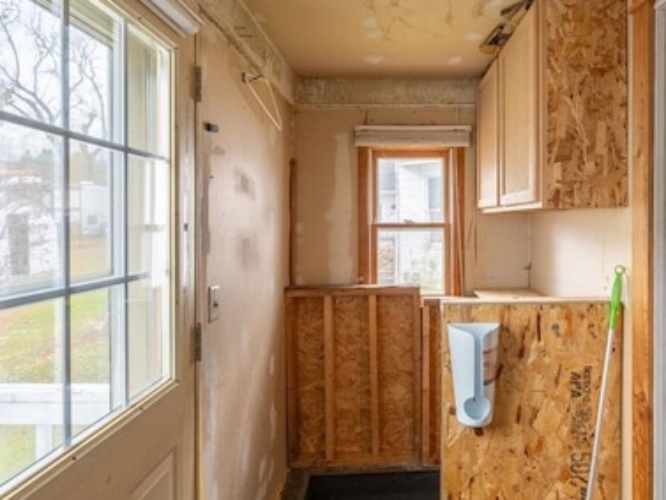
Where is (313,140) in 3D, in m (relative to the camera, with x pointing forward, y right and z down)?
(3.22, -0.11, -0.72)

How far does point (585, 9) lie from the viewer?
1666mm

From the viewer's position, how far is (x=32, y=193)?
1.01m

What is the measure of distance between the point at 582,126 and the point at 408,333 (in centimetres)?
175

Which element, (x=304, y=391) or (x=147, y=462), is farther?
(x=304, y=391)

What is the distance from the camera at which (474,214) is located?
10.3 feet

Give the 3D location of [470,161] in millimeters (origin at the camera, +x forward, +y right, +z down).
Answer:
(3099, 916, -582)

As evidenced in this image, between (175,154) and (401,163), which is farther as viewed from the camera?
(401,163)

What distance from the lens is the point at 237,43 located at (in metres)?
2.00

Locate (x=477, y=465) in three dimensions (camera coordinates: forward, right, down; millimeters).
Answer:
(1926, 582, 847)

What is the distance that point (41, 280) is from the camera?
105 cm

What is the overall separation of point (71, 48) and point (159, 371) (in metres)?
0.88

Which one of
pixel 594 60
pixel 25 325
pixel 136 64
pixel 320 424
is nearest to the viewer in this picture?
pixel 25 325

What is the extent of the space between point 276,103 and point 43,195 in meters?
1.85

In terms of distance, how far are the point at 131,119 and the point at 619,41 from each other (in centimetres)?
166

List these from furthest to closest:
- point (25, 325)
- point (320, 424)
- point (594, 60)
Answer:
point (320, 424)
point (594, 60)
point (25, 325)

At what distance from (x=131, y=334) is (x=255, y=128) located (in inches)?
49.5

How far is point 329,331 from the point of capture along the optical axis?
3073mm

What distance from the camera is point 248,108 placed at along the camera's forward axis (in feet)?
7.26

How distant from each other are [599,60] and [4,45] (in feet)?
5.73

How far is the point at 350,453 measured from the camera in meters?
3.09

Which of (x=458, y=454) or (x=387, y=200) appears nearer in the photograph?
(x=458, y=454)

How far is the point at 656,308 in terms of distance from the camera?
154 centimetres
